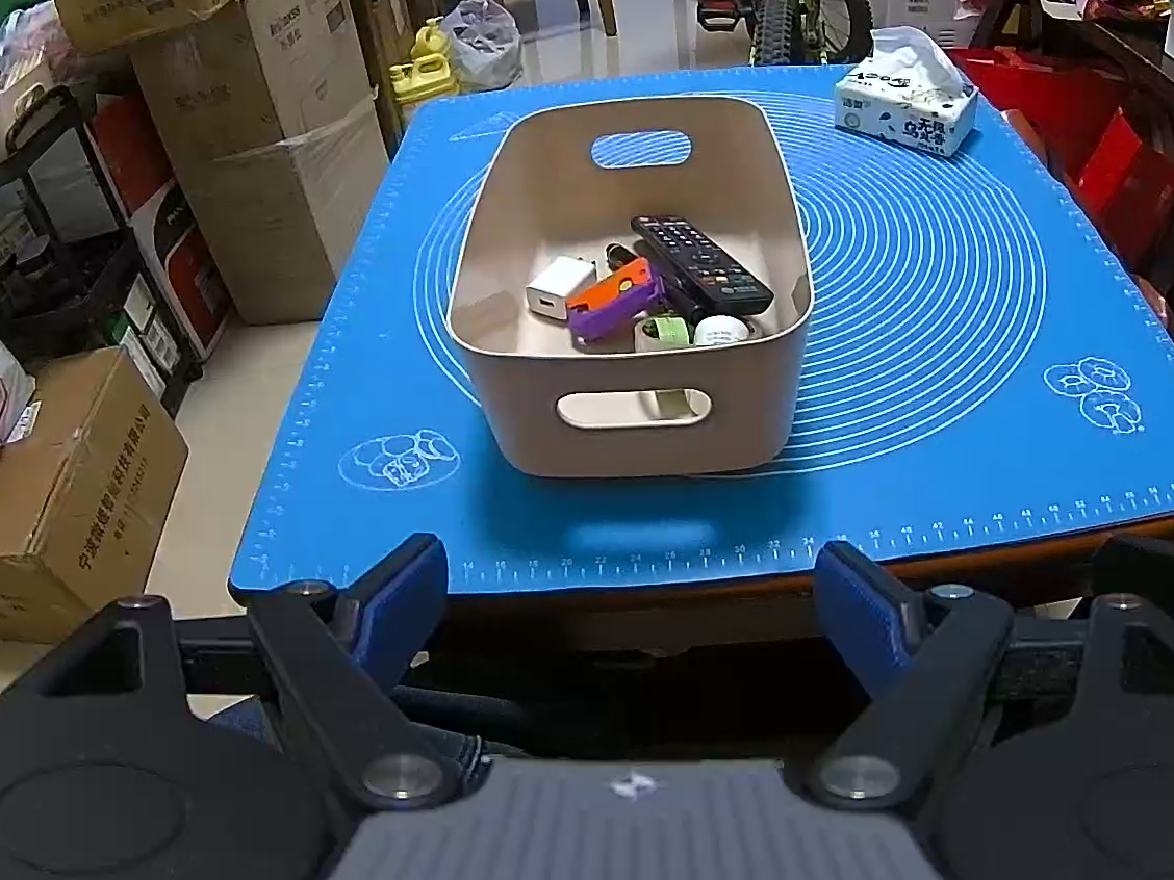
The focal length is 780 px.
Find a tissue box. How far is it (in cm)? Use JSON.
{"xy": [908, 103], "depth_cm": 71.2}
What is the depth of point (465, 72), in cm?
196.7
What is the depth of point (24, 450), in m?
0.859
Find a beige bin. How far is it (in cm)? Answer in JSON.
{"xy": [531, 415], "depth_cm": 42.6}
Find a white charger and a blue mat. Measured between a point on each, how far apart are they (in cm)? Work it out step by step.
White charger: at (559, 287), depth: about 57.8 cm
Blue mat: at (947, 311), depth: about 56.1 cm
Gap across the image: about 29.5 cm
Depth gap = 57.8 - 56.1 = 1.7 cm
Total distance = sqrt(gap across the image^2 + depth gap^2) = sqrt(29.5^2 + 1.7^2) = 29.5 cm
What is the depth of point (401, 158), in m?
0.819
